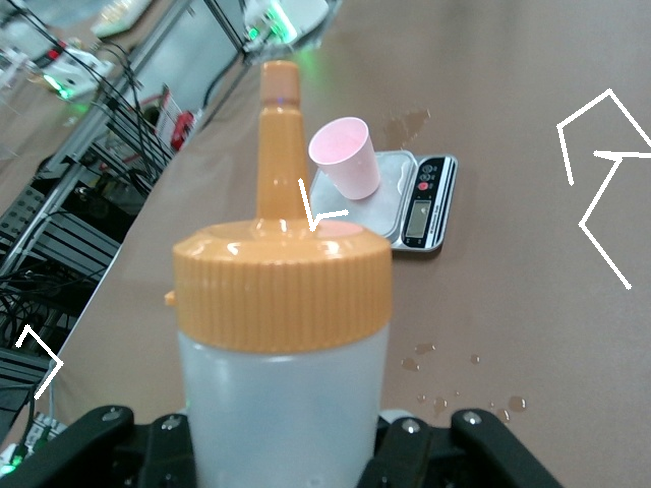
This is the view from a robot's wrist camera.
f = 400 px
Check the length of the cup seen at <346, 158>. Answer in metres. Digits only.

0.104

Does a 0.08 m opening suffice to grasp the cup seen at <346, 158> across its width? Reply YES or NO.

YES

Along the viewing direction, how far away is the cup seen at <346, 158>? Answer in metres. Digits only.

0.458

